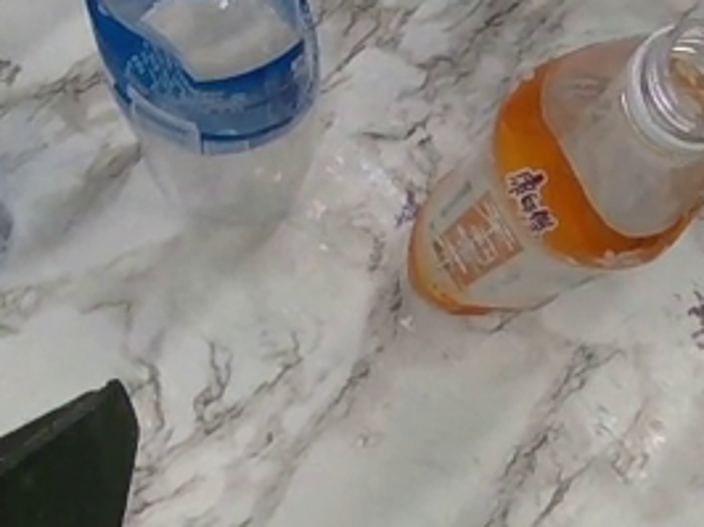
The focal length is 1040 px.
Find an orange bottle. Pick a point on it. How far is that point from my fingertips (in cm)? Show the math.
Where the fingertips would meet: pixel (440, 417), depth ≈ 14.9 cm
Orange bottle: pixel (604, 154), depth ≈ 25.1 cm
Ahead = object depth - fingertip depth = 25.1 - 14.9 = 10.2 cm
Right of the fingertips ≈ 3.5 cm
Down from the fingertips ≈ -5.0 cm
Straight-line distance = √(ahead² + right² + down²) = √(10.2² + 3.5² + (-5.0)²) = 11.9 cm
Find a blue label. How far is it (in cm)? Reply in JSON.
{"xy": [218, 115], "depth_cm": 28.1}
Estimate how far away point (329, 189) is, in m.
0.43
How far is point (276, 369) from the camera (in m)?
0.41
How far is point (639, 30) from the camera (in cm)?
48.1
